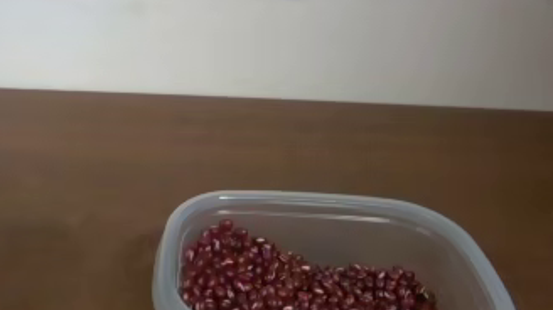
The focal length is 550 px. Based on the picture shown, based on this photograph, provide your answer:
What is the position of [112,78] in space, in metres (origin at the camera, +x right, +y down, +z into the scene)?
(-0.187, -0.088, 0.604)

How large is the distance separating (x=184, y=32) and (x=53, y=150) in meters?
0.198

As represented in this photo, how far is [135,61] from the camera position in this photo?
59.8 cm

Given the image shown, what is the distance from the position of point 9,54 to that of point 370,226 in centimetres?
45.9

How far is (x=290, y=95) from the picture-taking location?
2.091 feet

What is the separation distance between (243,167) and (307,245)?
0.581ft

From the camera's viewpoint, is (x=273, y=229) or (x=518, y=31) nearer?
(x=273, y=229)

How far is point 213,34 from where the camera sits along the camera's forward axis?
594 millimetres

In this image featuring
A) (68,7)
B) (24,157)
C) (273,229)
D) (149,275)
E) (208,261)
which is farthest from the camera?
(68,7)

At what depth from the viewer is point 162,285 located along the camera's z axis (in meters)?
0.245

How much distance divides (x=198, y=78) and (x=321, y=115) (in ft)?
0.465

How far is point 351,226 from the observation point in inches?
12.87

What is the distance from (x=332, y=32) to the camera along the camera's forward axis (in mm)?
608

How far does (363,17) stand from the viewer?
60.3 centimetres

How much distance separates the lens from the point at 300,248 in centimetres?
32.9

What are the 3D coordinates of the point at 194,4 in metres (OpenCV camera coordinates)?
(-0.087, -0.160, 0.575)

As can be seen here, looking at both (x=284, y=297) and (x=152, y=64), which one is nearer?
(x=284, y=297)

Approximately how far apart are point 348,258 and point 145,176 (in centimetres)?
20.5

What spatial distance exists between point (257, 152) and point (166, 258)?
0.880ft

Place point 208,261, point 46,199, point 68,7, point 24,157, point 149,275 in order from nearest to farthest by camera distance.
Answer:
point 208,261
point 149,275
point 46,199
point 24,157
point 68,7

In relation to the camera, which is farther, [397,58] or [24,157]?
[397,58]

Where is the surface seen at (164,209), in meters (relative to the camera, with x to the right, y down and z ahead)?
(-0.088, 0.043, 0.424)

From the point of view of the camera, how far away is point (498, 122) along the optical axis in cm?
64.0
